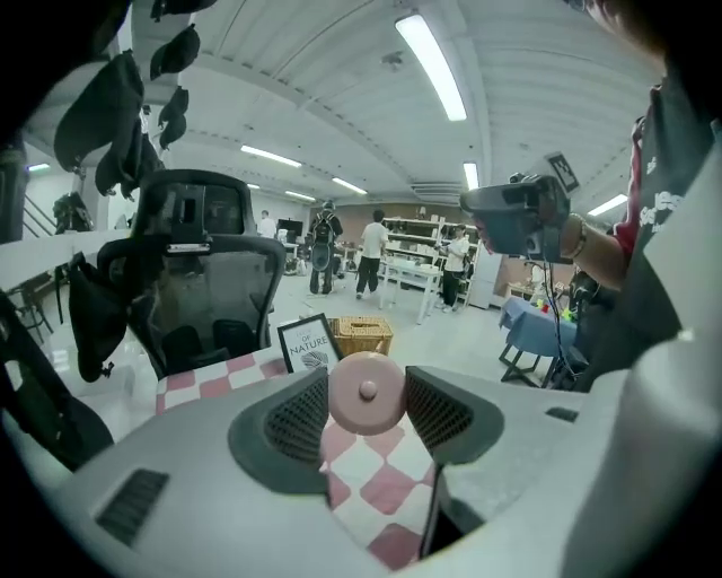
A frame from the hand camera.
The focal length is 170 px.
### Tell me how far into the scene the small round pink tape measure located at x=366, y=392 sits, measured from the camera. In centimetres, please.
10 cm.

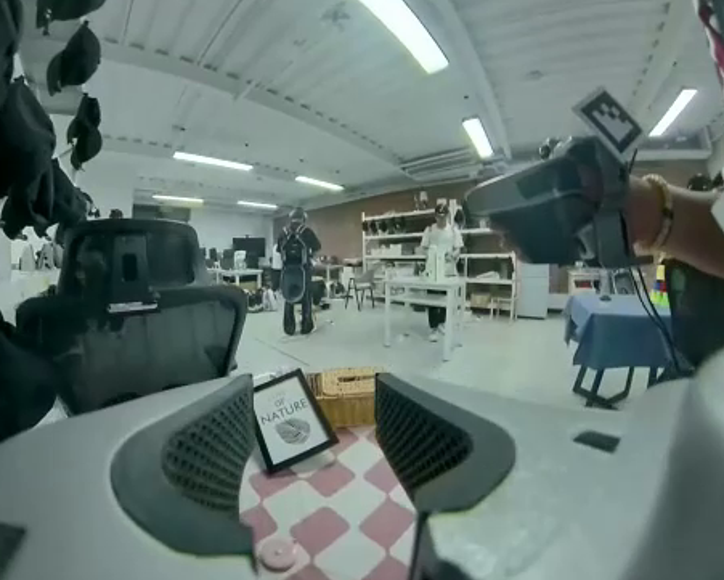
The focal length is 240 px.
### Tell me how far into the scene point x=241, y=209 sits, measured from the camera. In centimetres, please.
434 cm.

